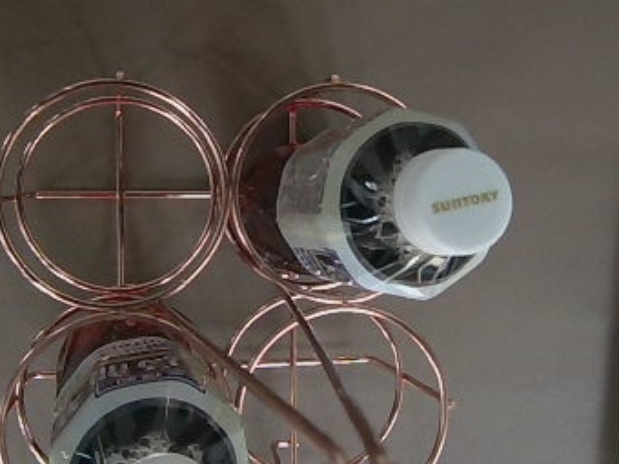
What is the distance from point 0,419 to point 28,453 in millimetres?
23

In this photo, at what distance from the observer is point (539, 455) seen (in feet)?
1.62

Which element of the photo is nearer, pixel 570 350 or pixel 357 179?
pixel 357 179

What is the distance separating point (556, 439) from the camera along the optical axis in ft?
1.62

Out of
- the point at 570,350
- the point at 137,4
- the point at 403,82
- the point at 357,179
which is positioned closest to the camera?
the point at 357,179

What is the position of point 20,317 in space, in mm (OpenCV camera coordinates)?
(-146, 43, 430)

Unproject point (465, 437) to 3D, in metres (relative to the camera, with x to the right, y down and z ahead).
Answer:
(0.088, 0.117, 0.485)

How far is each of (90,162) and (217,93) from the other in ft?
0.24

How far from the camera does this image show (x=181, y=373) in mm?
303

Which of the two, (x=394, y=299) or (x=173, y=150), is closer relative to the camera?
(x=173, y=150)

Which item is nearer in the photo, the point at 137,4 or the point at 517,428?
the point at 137,4

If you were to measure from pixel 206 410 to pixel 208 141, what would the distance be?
0.599ft

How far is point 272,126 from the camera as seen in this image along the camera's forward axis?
17.22 inches

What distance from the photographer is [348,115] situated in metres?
0.45

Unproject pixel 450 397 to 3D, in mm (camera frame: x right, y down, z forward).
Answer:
(79, 93, 480)

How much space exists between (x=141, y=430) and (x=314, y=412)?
0.21m

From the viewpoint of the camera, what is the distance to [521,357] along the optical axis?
48.4 centimetres

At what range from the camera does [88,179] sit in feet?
1.40

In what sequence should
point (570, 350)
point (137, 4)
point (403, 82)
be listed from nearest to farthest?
point (137, 4) → point (403, 82) → point (570, 350)

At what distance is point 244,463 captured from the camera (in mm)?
291

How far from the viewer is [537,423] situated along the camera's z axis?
19.36 inches

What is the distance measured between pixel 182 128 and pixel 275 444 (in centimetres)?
17.5

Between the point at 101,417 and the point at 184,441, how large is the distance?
0.099 feet
